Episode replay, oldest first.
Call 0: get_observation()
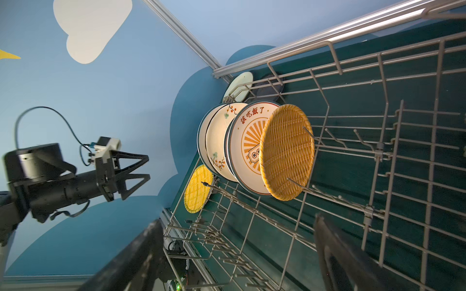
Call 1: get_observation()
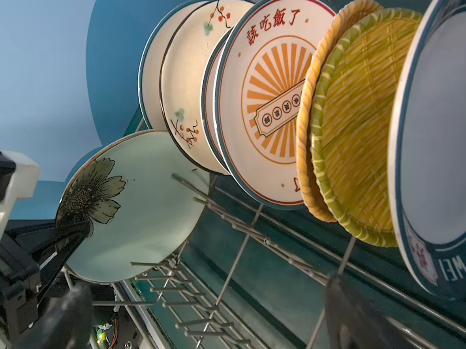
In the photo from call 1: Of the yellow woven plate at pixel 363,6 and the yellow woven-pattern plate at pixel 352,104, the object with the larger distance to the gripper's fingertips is the yellow woven plate.
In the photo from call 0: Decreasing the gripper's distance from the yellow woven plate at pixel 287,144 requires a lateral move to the right.
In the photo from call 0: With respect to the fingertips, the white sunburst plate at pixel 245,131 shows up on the right side of the frame.
